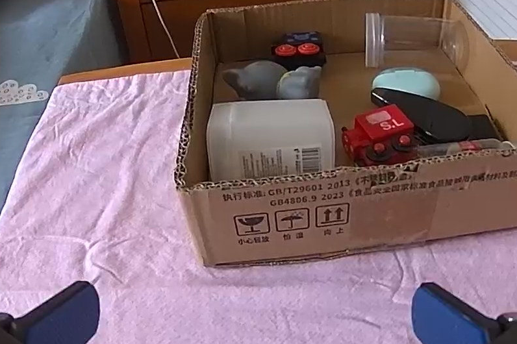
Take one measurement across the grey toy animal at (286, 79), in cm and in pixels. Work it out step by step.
Actual size ≈ 7.4 cm
Edge pixels: (226, 81), (320, 78)
Size in the image = sqrt((320 - 226)^2 + (81 - 78)^2) = 94 px
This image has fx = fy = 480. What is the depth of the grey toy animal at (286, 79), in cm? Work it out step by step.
Depth = focal length * actual size / size in the image = 480 * 7.4 / 94 = 37.8 cm
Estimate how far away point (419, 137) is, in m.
0.337
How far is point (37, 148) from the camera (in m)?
0.425
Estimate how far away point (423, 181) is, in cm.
26.7
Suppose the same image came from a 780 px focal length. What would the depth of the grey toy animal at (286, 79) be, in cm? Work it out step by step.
Depth = focal length * actual size / size in the image = 780 * 7.4 / 94 = 61.4 cm
